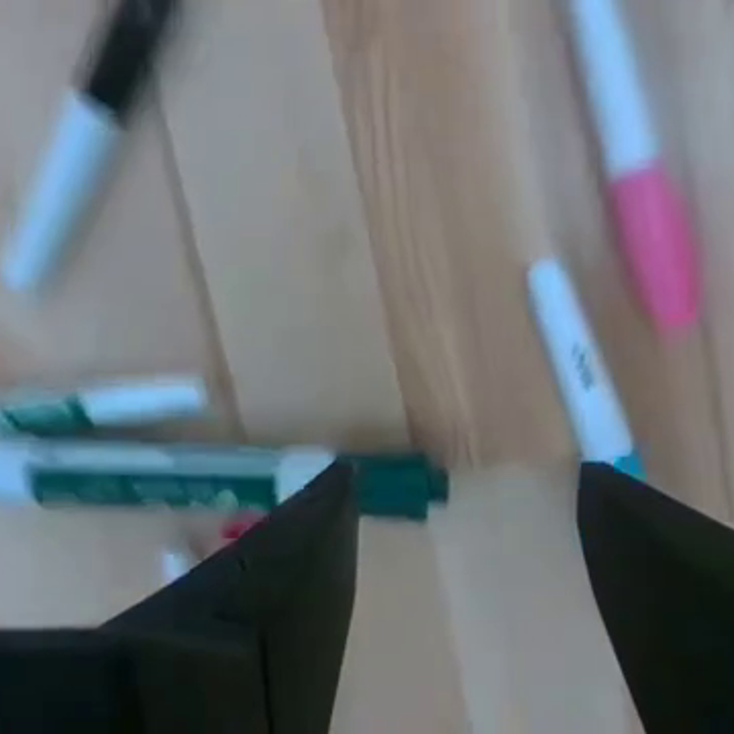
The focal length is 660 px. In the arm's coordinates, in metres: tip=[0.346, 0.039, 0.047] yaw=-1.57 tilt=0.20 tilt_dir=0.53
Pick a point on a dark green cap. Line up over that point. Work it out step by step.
Dark green cap: pixel (398, 486)
Spot straight below the gripper: (469, 401)
Gap right in the image ≈ -0.016 m
Gap up in the image ≈ -0.019 m
Image right, in the arm's axes = (cos(yaw), sin(yaw)) = (cos(-1.57), sin(-1.57)) = (0.001, -1.000)
Image up, in the arm's axes = (-sin(yaw), cos(yaw)) = (1.000, 0.001)
Move = gap right · image right + gap up · image up = -0.016 · (0.001, -1.000) + (-0.019) · (1.000, 0.001) = (-0.019, 0.016) m
New position = tip + move = (0.346, 0.039) + (-0.019, 0.016) = (0.327, 0.055) m
Distance to move = √((-0.019)² + 0.016²) = 0.025 m
Lined up before moving (within 0.02 m)? 0.025 ≥ 0.02, so no
